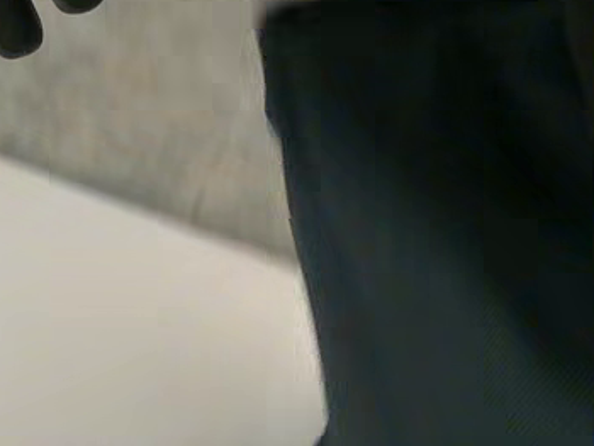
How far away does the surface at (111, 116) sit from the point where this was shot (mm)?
Relative to the camera, the surface at (111, 116) sits at a depth of 586 mm.
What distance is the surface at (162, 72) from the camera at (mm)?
The surface at (162, 72) is at a depth of 577 mm.
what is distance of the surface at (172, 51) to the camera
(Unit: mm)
The surface at (172, 51) is at a depth of 571 mm.
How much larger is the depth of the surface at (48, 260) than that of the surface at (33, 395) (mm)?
The depth gap between the surface at (33, 395) and the farther surface at (48, 260) is 86 mm.
